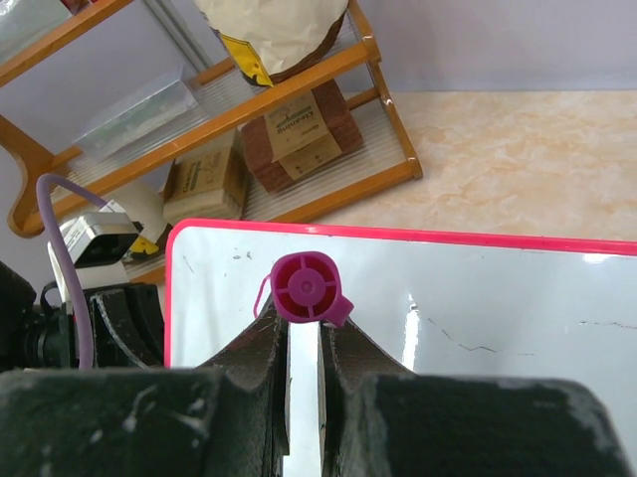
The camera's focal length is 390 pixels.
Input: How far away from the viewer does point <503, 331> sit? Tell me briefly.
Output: Depth: 180 mm.
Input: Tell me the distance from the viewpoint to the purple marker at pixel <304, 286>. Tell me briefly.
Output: Close to 98 mm.
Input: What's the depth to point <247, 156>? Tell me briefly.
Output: Roughly 514 mm.
